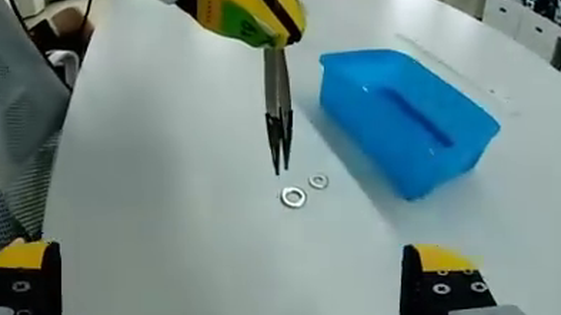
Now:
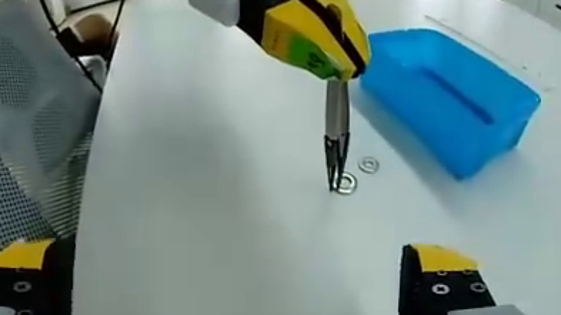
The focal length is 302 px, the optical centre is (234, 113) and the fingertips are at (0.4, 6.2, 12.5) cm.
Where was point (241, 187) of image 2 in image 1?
[196, 192]
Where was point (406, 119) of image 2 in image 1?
[360, 138]
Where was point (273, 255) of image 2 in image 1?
[222, 259]
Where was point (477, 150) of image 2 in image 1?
[431, 172]
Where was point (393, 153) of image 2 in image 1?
[344, 171]
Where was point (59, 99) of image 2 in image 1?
[29, 94]
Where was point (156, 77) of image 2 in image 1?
[125, 75]
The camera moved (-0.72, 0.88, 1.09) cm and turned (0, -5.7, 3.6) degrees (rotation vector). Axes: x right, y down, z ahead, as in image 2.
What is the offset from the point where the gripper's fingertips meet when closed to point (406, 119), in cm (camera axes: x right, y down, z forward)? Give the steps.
Same point in image 1: (360, 138)
Lens distortion: noticeable, but triangulation still works here
Corrected for the turn = (360, 138) rotated by (0, 5.7, -3.6) degrees = (398, 130)
Disparity in y = 130 − 119 = 11 px
Pixels from centre = 130 − 113 = 17 px
Depth = (focal length × move down − pixels from centre × move ahead) / disparity = (302 × 0.88 − 17 × 1.09) / 11 = (265.76 − 18.53) / 11 = 247.23 / 11 = 22.5 cm
Right of the camera ≈ 14.5 cm
Down from the camera ≈ 0.5 cm
From the fingertips = (right, down, depth) − fingertips = (14.5, 0.5, 22.5) − (0.4, 6.2, 12.5) = (14.1, -5.7, 10.0) cm
Is that point where the fingertips would close? no
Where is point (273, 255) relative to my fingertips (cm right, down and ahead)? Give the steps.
Same point in image 1: (222, 259)
Lens distortion: too large to triangulate
Depth by eye ≈ 15.7 cm
Right of the camera ≈ 2.2 cm
Down from the camera ≈ 8.1 cm
From the fingertips = (right, down, depth) − fingertips = (2.2, 8.1, 15.7) − (0.4, 6.2, 12.5) = (1.8, 1.9, 3.2) cm
Is that point where the fingertips would close? no
